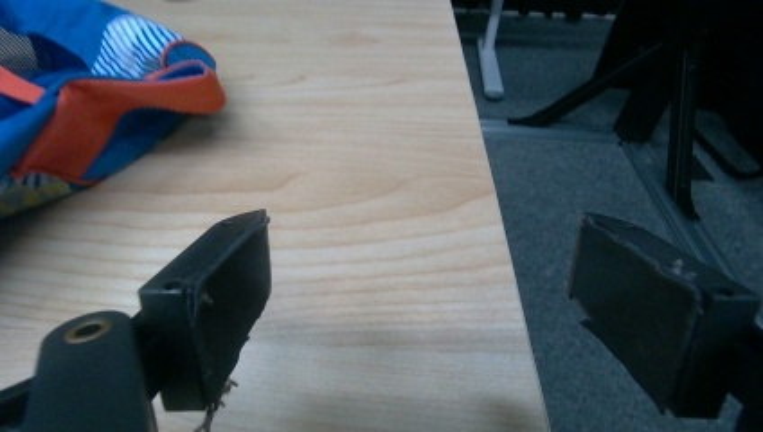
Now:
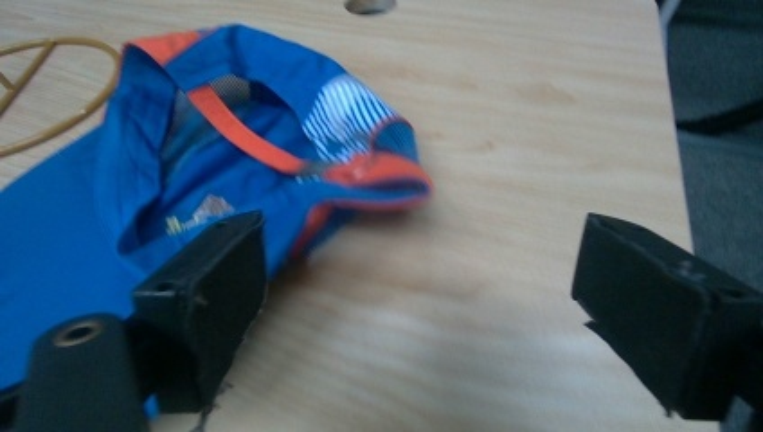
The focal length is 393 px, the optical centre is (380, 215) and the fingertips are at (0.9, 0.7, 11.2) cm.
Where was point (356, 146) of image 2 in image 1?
[149, 74]
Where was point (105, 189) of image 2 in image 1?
out of view
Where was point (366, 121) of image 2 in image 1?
[154, 46]
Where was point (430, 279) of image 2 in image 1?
[237, 181]
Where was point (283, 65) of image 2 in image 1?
[62, 14]
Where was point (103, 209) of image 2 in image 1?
out of view
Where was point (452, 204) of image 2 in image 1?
[263, 123]
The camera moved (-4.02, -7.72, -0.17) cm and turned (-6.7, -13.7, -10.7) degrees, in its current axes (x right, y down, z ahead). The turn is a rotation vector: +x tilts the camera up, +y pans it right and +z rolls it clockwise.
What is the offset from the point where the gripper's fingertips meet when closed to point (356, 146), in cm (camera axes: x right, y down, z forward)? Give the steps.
Same point in image 1: (149, 74)
Lens distortion: small
Without the rotation = (149, 74) rotated by (6.7, 13.7, 10.7) degrees = (285, 5)
Shift in y = 5 - 146 = -141 px
Pixels from centre = 5 - 215 = -210 px
Depth = (focal length * move down - pixels from centre * move ahead) / shift = (393 * (-7.72) - (-210) * (-0.17)) / (-141) = (-3033.96 - 35.7) / (-141) = -3069.66 / (-141) = 21.8 cm
Right of the camera = (x - centre x) * depth / focal length = (356 - 380) * 21.8 / 393 = -1.3 cm
Down from the camera = (y - centre y) * depth / focal length = (146 - 215) * 21.8 / 393 = -3.8 cm
From the fingertips = (right, down, depth) - fingertips = (-1.3, -3.8, 21.8) - (0.9, 0.7, 11.2) = (-2.2, -4.5, 10.6) cm
Between the fingers? no
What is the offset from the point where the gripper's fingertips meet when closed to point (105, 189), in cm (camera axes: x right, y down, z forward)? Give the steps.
Same point in image 1: out of view, so can't triangulate
Estimated depth ~ 20.7 cm
Right of the camera ~ -14.7 cm
Down from the camera ~ -1.4 cm
From the fingertips = (right, down, depth) - fingertips = (-14.7, -1.4, 20.7) - (0.9, 0.7, 11.2) = (-15.6, -2.1, 9.5) cm
Between the fingers? no
